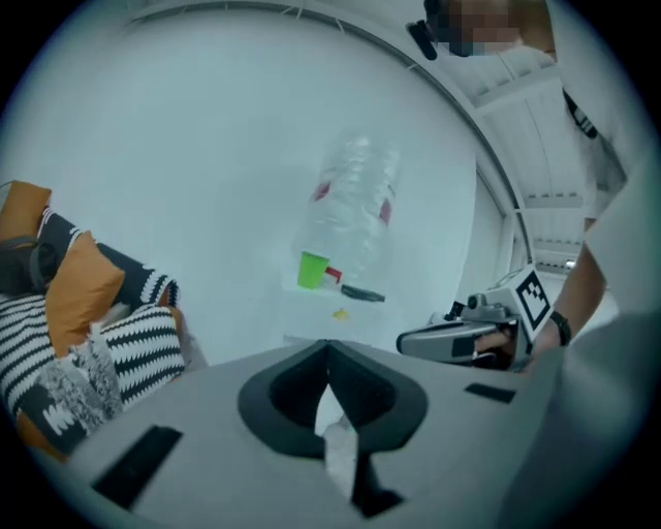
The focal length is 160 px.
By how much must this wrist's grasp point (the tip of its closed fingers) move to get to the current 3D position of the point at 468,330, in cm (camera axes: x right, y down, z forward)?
(12.9, 1.1, 0.7)

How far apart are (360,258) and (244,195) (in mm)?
499

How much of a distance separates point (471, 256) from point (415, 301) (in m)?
1.216

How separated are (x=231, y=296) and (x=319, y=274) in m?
0.442

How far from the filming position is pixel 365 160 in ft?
1.190

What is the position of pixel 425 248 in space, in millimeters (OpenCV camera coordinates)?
(572, -99, 846)

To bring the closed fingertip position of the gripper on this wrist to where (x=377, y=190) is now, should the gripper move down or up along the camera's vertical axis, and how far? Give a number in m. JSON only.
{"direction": "up", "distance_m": 0.250}

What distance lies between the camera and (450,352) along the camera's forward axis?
120 millimetres

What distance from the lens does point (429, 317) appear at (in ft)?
3.095

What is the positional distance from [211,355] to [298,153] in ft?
3.196

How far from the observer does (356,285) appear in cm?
41.9

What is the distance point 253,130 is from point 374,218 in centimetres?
63.6

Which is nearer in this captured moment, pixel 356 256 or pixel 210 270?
pixel 356 256

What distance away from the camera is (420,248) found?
0.834 m

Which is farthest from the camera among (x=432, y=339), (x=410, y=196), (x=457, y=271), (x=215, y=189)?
(x=457, y=271)

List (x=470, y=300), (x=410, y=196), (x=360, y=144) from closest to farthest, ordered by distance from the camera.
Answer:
(x=470, y=300)
(x=360, y=144)
(x=410, y=196)

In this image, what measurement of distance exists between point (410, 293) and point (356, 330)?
62.5 centimetres

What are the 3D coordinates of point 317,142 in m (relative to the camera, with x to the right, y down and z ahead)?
(-0.053, -0.548, 0.587)

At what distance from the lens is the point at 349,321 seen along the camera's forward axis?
0.361 m

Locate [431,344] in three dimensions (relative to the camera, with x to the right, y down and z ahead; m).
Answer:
(0.102, 0.080, 0.131)

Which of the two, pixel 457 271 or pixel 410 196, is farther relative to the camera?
pixel 457 271

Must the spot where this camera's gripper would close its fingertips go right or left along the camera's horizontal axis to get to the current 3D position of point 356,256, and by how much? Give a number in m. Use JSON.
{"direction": "right", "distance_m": 0.063}

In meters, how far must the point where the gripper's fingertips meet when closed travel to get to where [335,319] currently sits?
0.247

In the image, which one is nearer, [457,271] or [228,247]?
[228,247]

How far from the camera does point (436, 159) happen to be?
0.820 m

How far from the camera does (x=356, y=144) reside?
36.1 centimetres

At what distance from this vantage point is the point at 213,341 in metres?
0.543
